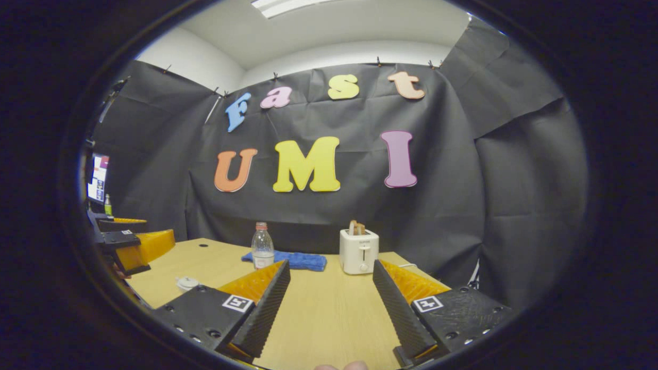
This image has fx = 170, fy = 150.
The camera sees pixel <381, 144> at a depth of 31.3 inches.
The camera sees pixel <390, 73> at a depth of 36.2 inches.
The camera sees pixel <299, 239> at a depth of 31.9 inches.
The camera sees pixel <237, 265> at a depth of 21.9 inches.
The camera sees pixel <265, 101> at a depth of 44.1 inches.
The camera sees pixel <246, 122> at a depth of 43.4 inches.
